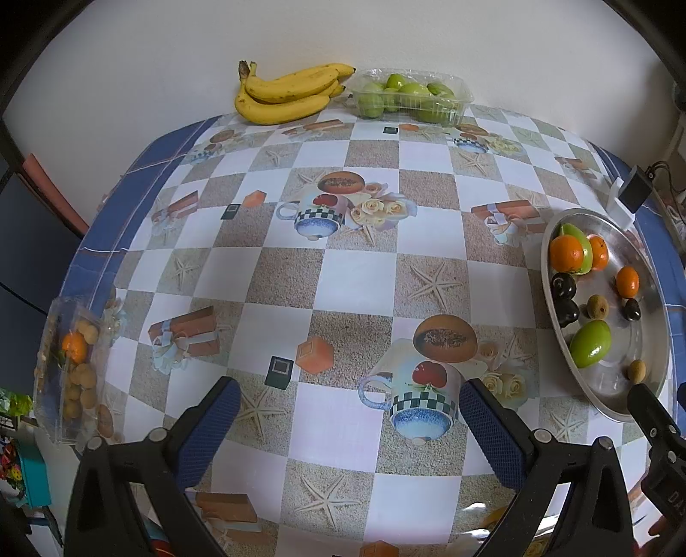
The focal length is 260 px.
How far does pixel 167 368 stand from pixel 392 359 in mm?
216

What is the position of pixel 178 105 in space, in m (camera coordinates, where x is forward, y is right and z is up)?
(0.402, -0.410, 0.474)

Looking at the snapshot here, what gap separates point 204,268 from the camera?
0.256 m

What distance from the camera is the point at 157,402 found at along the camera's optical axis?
0.199 metres

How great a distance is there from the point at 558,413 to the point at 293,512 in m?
0.235

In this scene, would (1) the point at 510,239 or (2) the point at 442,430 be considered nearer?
(2) the point at 442,430

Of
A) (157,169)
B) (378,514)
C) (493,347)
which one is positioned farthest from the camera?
(157,169)

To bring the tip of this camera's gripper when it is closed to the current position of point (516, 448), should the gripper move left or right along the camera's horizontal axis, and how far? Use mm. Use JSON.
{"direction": "right", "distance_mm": 52}

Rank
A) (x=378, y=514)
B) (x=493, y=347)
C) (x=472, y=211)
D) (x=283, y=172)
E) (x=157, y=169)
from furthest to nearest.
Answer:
(x=157, y=169)
(x=283, y=172)
(x=472, y=211)
(x=493, y=347)
(x=378, y=514)

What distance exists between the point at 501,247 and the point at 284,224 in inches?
8.85

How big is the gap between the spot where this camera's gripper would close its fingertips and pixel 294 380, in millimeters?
84

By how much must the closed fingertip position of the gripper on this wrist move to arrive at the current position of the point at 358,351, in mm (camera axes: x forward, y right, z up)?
(74, 9, -4)

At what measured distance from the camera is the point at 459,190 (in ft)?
0.859

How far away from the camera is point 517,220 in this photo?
9.40 inches

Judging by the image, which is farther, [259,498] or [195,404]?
[195,404]

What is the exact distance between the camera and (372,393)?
0.616 feet

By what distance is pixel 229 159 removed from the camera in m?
0.336

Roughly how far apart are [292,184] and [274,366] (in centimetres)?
21.0

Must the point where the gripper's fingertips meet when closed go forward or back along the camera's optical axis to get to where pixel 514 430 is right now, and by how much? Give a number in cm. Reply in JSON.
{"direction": "back", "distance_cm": 6.4}

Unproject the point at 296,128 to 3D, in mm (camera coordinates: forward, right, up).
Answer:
(350, -81, 278)

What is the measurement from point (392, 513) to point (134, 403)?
0.272 meters

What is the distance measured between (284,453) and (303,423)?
30 millimetres

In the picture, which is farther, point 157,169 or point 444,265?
point 157,169

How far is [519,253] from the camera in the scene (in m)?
0.223

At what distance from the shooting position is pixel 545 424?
0.157 meters

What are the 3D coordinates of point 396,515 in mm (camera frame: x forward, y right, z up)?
(147, 36, -160)

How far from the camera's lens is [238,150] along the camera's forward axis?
345 mm
